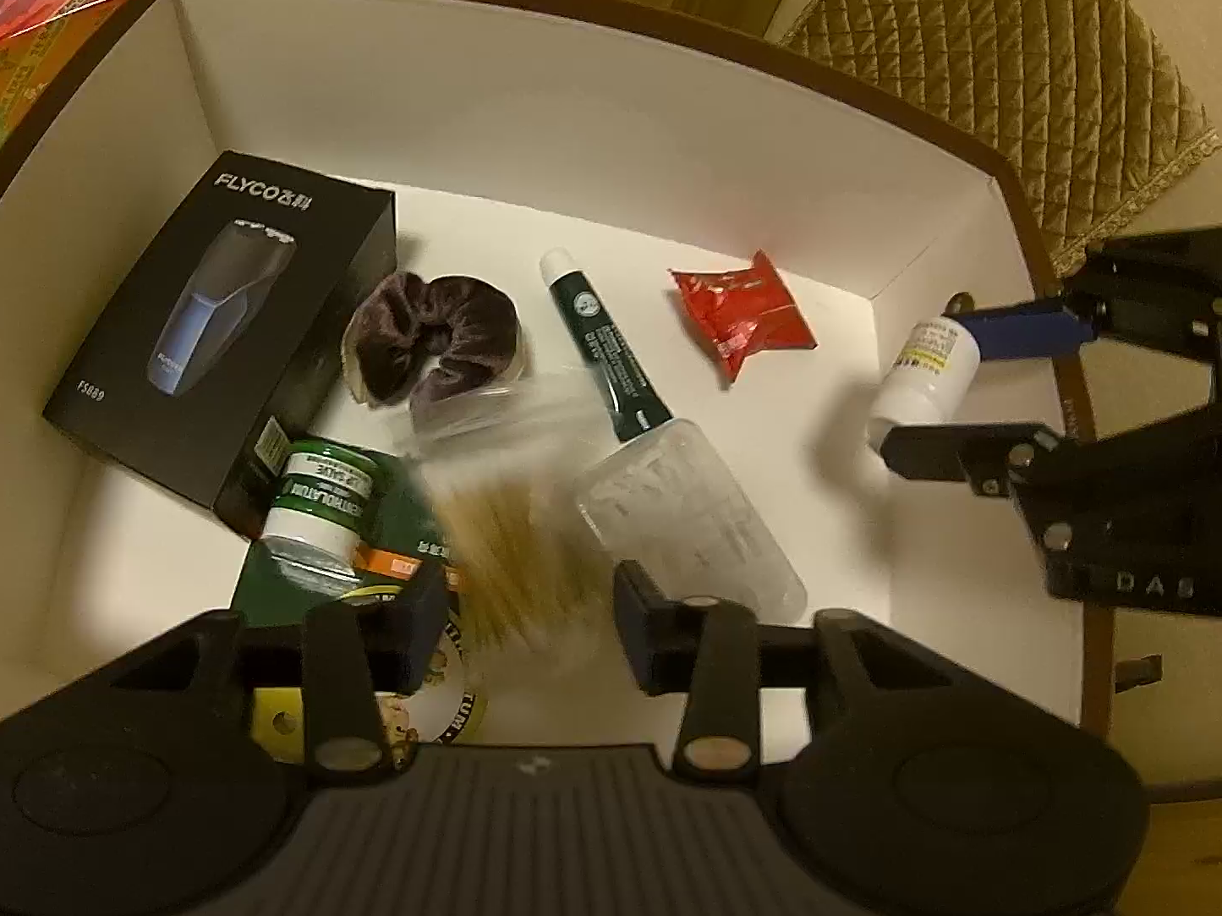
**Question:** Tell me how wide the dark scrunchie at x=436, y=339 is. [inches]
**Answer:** 2.4 in

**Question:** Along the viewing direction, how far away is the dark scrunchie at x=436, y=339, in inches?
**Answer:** 8.4 in

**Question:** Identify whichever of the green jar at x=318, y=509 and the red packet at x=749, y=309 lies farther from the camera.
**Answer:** The red packet

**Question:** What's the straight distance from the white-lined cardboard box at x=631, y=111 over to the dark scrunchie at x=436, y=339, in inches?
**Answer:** 4.4 in

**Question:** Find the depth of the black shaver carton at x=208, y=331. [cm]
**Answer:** 18.4 cm

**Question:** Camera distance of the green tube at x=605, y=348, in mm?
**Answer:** 244 mm

